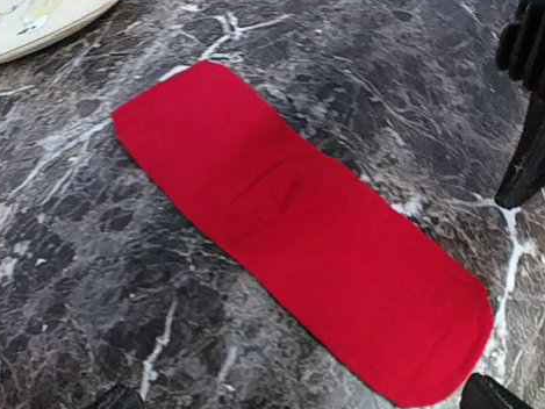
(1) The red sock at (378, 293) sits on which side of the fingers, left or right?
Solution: right
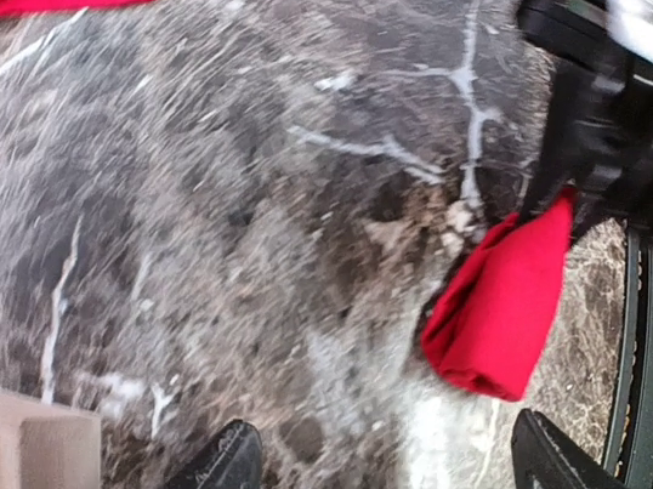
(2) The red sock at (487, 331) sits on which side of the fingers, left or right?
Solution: right
